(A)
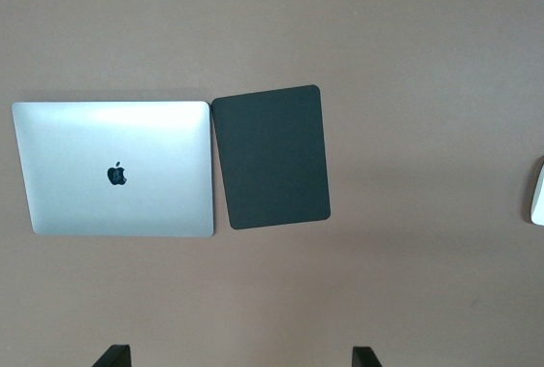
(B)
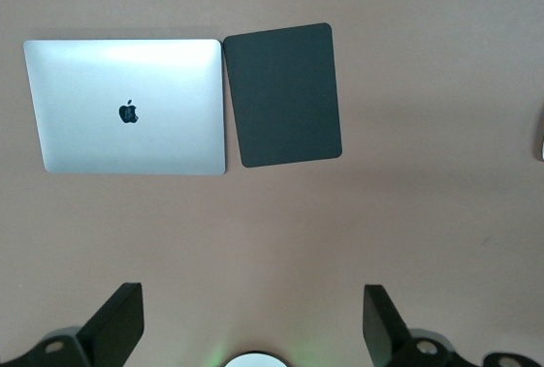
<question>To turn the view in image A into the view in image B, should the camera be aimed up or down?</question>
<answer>down</answer>
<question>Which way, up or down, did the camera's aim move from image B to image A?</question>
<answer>up</answer>
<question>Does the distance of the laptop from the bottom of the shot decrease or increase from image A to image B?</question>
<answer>increase</answer>
